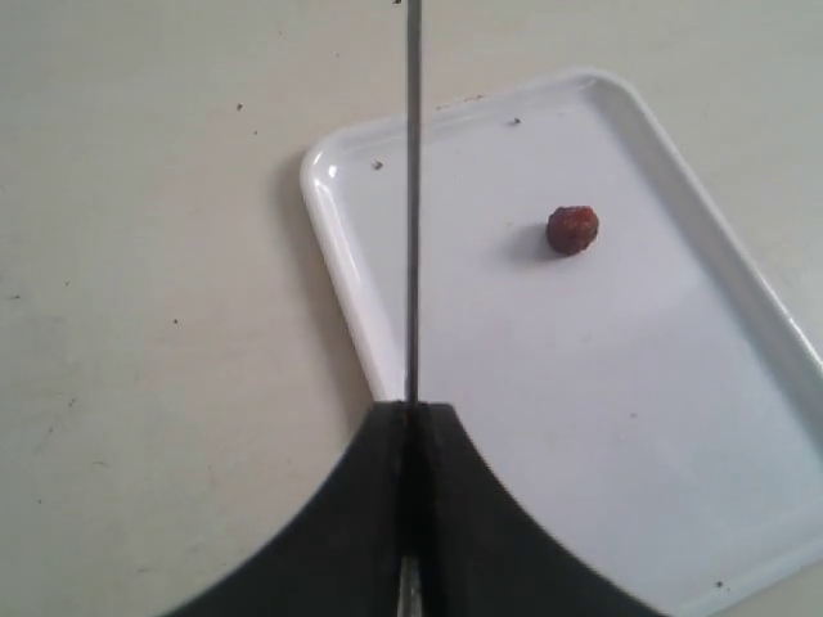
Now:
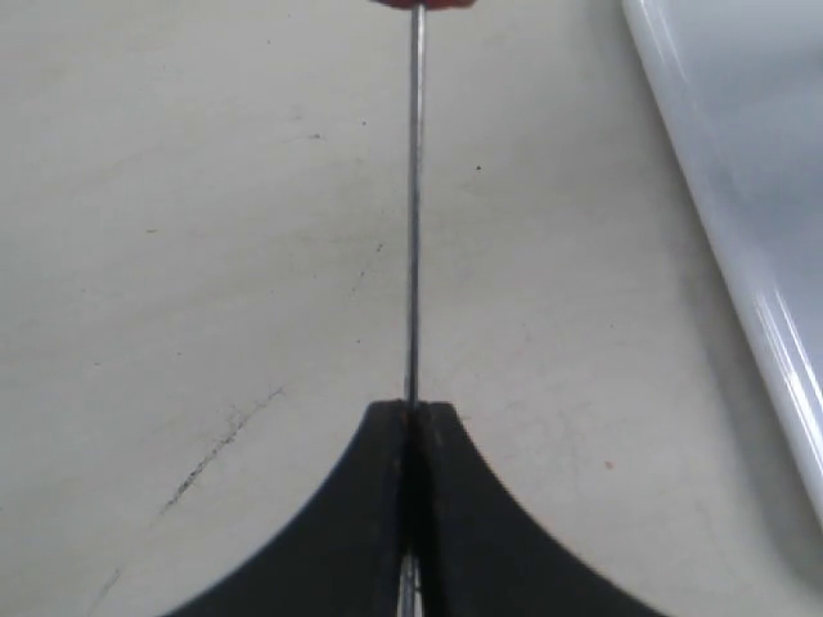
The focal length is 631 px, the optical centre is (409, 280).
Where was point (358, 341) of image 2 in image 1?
[39, 499]
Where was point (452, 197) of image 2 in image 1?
[148, 348]
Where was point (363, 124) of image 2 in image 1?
[64, 285]
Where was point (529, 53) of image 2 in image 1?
[225, 222]
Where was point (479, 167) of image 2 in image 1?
[175, 321]
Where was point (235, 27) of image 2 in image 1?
out of view
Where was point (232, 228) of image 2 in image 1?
out of view
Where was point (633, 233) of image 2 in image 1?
[310, 371]
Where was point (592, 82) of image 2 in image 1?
[277, 246]
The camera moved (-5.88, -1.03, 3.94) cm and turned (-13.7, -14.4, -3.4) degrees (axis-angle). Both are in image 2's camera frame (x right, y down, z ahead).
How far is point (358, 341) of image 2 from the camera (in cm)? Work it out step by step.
In image 1: (39, 499)
Lens distortion: small
With the camera's turn undone = (39, 499) rotated by (13.7, 14.4, 3.4) degrees = (234, 312)
Parallax in x = 234 - 358 = -124 px
Pixels from centre = 234 - 409 = -175 px
Depth = (focal length * move right - pixels from centre * move ahead) / parallax = (631 * (-5.88) - (-175) * 3.94) / (-124) = (-3710.28 - (-689.5)) / (-124) = -3020.78 / (-124) = 24.4 cm
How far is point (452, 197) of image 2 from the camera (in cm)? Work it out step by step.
In image 1: (148, 348)
Lens distortion: small
With the camera's turn undone = (148, 348) rotated by (13.7, 14.4, 3.4) degrees = (320, 186)
Parallax in x = 320 - 452 = -132 px
Pixels from centre = 320 - 409 = -89 px
Depth = (focal length * move right - pixels from centre * move ahead) / parallax = (631 * (-5.88) - (-89) * 3.94) / (-132) = (-3710.28 - (-350.66)) / (-132) = -3359.62 / (-132) = 25.5 cm
